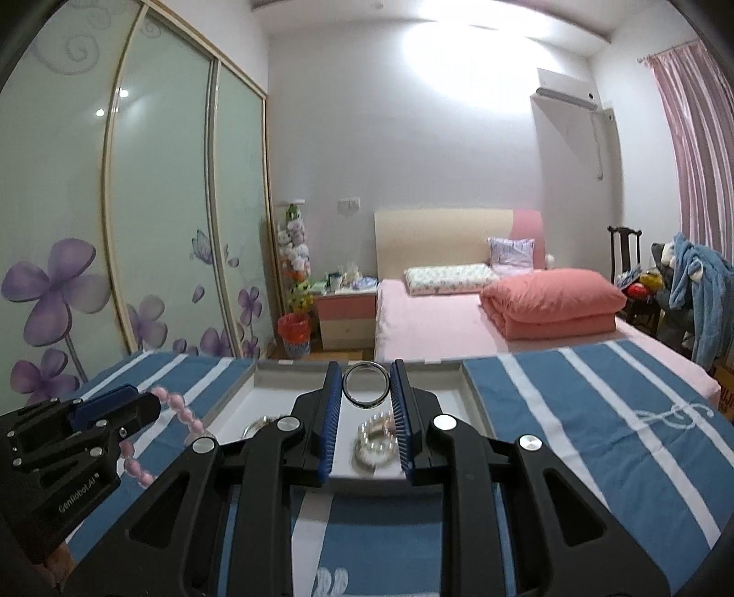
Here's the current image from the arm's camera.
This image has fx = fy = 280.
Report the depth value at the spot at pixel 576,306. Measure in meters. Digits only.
1.02
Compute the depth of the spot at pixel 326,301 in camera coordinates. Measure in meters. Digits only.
2.09
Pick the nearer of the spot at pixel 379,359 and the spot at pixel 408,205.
spot at pixel 379,359
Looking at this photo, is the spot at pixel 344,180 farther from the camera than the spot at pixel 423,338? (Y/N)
Y
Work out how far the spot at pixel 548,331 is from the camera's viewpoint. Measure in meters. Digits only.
1.08
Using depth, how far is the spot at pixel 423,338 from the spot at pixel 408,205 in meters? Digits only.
1.31
